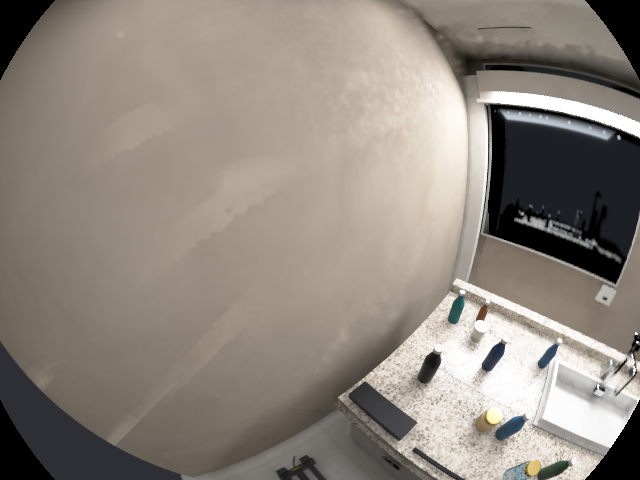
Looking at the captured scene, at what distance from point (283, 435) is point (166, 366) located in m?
1.124

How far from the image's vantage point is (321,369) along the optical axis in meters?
1.005

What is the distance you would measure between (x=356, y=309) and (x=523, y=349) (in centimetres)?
95.4

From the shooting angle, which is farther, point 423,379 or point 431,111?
point 431,111

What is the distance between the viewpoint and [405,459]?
425mm

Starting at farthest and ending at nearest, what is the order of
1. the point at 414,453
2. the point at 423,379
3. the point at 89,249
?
the point at 423,379 > the point at 414,453 > the point at 89,249

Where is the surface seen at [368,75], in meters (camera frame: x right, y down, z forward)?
(0.188, -0.637, 0.651)

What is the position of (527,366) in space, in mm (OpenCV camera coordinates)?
(985, 601, 548)

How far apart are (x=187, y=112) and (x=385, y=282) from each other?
1110 mm

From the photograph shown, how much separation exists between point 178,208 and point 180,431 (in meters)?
1.034

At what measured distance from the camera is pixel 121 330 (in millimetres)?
395

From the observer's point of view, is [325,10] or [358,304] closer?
[325,10]

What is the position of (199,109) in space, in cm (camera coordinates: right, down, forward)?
(-29.2, -31.6, 39.8)

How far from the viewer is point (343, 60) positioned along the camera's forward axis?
571mm

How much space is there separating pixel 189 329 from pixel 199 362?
0.155 meters

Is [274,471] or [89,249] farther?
[274,471]

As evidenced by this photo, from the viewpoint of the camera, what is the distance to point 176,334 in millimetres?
511

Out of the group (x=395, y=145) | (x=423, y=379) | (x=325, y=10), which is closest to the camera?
(x=325, y=10)

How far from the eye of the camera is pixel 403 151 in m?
0.889

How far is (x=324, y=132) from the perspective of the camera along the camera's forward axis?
2.055ft

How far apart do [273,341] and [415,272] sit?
39.07 inches

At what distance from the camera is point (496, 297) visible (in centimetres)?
95.2

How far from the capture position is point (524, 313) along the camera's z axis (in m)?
0.772
